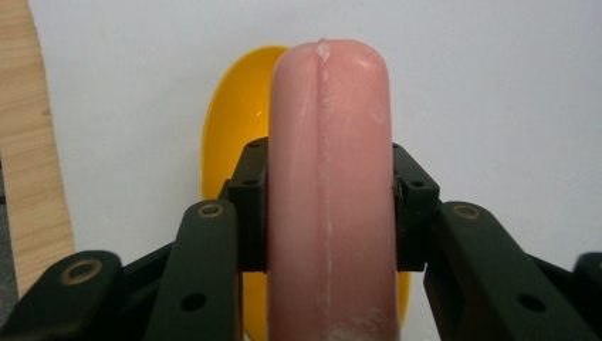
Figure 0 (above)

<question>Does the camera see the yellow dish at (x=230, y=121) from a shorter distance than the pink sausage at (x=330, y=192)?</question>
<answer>no</answer>
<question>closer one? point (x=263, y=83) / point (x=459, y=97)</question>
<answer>point (x=263, y=83)</answer>
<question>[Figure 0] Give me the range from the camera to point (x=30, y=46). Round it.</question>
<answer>about 20 cm</answer>
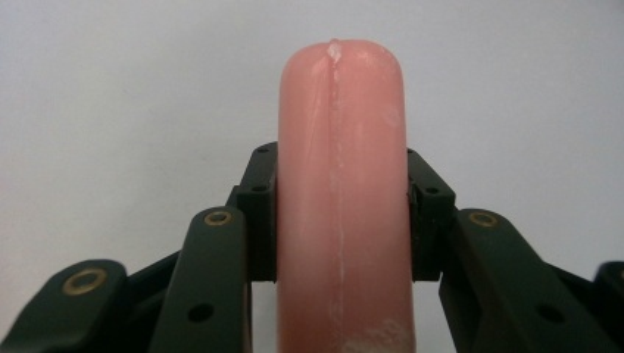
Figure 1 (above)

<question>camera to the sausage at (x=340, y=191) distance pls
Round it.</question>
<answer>about 8 cm</answer>
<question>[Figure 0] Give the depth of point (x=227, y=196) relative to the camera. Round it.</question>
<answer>about 8 cm</answer>
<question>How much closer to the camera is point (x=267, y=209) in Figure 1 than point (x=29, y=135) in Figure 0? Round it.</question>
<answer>10 cm</answer>
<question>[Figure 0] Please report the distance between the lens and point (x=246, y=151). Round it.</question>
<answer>about 11 cm</answer>
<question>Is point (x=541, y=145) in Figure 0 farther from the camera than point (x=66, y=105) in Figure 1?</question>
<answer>yes</answer>
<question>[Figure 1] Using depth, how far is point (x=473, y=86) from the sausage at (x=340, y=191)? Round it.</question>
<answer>about 14 cm</answer>
